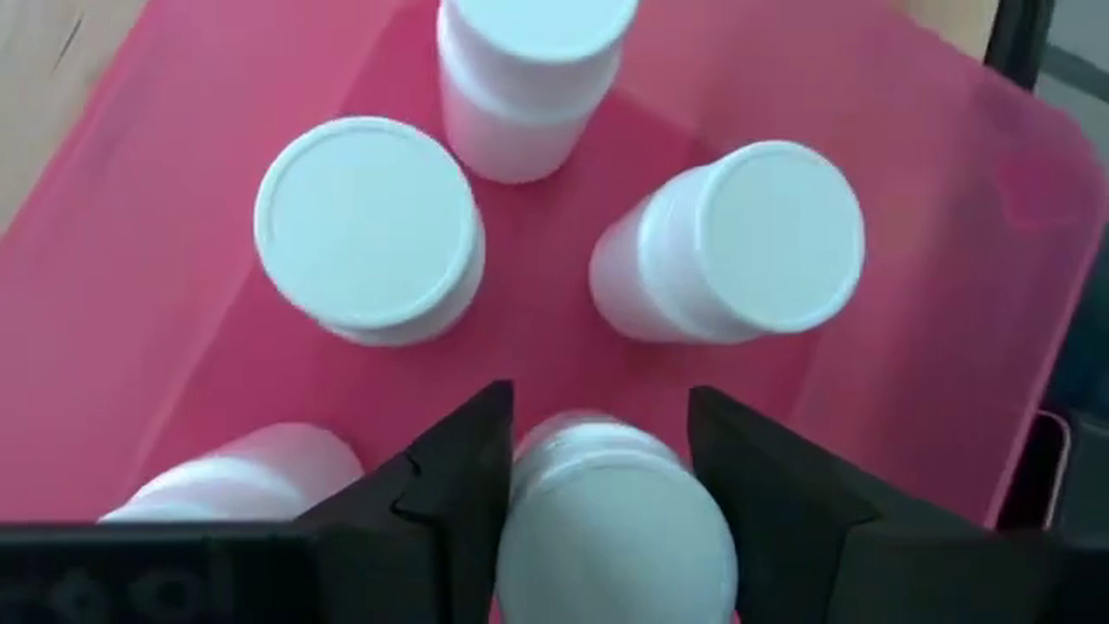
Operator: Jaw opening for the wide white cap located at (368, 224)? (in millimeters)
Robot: That'd be about 37 mm.
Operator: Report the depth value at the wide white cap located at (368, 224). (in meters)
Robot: That's 0.095 m.
